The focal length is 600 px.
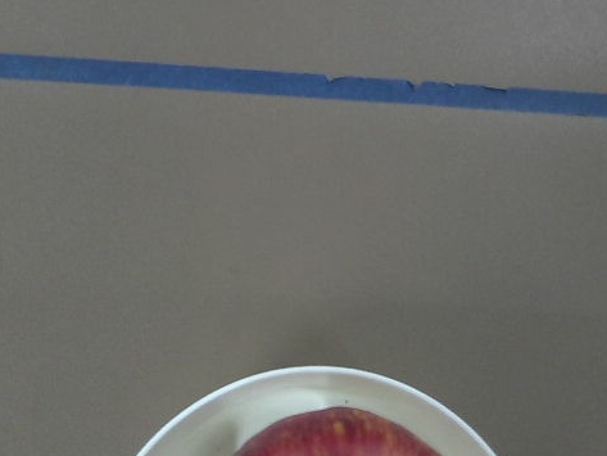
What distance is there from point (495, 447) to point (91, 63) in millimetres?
200

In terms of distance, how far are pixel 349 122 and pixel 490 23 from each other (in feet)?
0.225

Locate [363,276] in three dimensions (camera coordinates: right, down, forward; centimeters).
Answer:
(2.2, 1.8, 21.4)

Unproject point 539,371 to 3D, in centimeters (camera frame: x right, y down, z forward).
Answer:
(8.4, 5.1, 21.3)

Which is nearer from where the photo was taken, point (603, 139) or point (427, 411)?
point (427, 411)

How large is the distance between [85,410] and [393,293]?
0.114 meters

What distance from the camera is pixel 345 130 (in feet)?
0.735

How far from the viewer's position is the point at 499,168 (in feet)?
0.739

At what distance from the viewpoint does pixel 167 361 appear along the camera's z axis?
20.4cm

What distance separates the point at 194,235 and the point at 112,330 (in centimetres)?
4.3

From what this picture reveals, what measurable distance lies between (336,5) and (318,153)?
0.193 feet

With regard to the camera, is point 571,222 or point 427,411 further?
point 571,222

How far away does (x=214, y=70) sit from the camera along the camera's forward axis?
22.5 cm

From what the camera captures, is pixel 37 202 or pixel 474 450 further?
pixel 37 202

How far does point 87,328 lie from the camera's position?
0.671 ft

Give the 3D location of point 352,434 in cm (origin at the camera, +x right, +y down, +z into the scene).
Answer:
(1.4, 5.8, 16.5)

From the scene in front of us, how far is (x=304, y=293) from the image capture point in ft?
0.695

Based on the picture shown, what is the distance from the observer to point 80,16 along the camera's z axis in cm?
22.5

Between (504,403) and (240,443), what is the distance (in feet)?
0.308

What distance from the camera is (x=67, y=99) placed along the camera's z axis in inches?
8.61

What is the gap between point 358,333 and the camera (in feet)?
0.691
